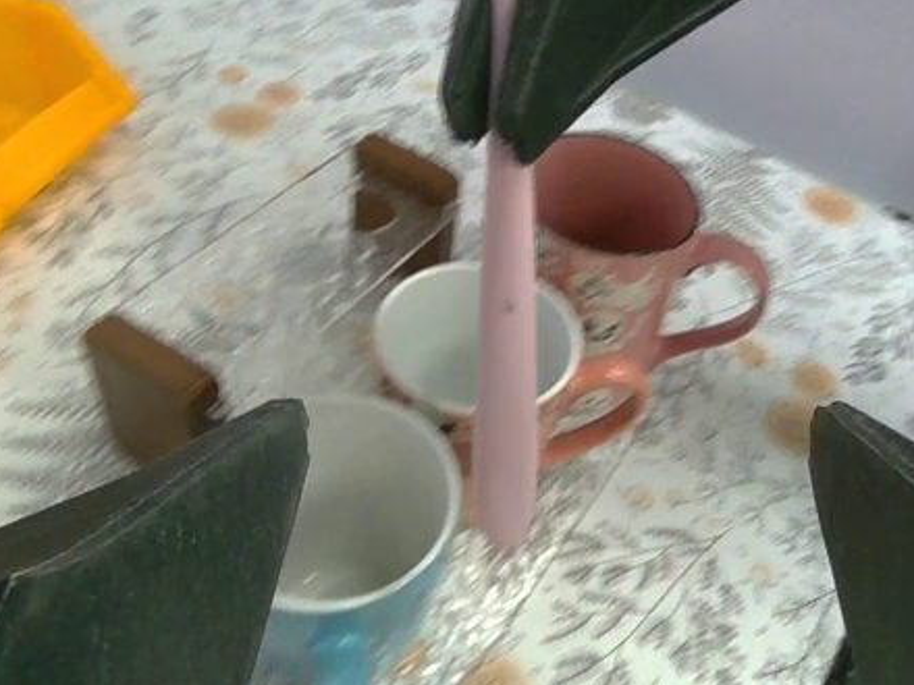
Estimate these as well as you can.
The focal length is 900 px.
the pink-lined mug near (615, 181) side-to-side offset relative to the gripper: right: 2.2 cm
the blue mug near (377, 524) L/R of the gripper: left
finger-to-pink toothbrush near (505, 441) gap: 4.1 cm
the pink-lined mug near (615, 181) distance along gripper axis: 24.9 cm
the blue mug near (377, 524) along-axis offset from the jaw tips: 7.7 cm
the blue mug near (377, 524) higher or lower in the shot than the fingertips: lower
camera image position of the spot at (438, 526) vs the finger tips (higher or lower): lower
